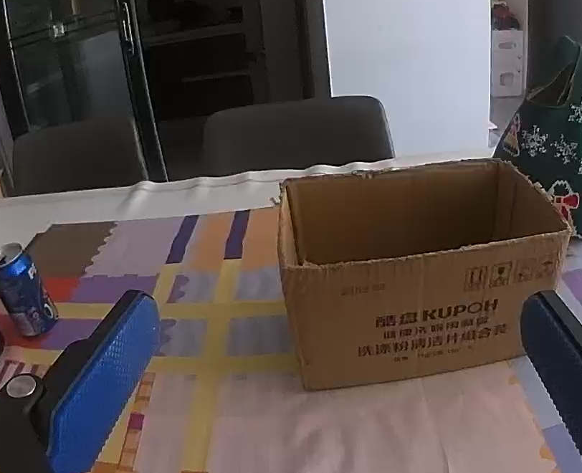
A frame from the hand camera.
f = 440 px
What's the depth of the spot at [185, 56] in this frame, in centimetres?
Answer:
Approx. 282.0cm.
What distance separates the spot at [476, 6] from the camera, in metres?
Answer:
Approx. 1.287m.
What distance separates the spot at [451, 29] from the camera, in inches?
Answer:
Approx. 52.8in.
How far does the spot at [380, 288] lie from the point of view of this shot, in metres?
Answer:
Approx. 0.320m.
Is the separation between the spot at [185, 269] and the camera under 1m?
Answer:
Yes.
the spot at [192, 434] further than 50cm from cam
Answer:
No.
